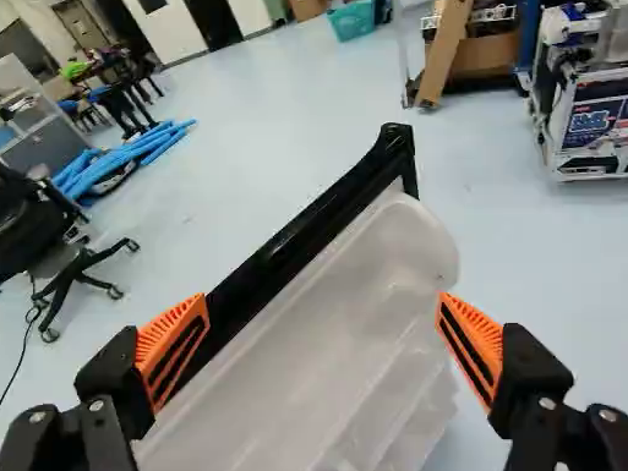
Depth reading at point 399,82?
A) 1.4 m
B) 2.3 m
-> B
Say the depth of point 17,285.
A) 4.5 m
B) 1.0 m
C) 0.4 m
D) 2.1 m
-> D
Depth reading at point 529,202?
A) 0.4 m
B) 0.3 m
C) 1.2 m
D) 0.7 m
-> C
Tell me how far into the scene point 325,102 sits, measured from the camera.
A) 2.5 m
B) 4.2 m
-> A
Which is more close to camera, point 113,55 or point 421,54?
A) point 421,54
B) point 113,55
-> A
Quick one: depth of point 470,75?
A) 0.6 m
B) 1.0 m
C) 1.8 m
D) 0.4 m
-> C
